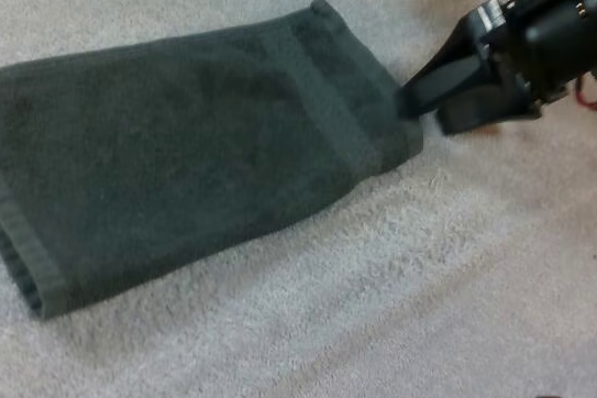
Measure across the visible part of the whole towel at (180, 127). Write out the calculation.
Real size ≈ 13.4 cm
Edges: (147, 44), (227, 246)
Size in pixels = sqrt((227 - 147)^2 + (246 - 44)^2) = 217 px
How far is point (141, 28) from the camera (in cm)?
41.5
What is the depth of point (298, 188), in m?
0.416
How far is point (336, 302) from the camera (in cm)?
40.0
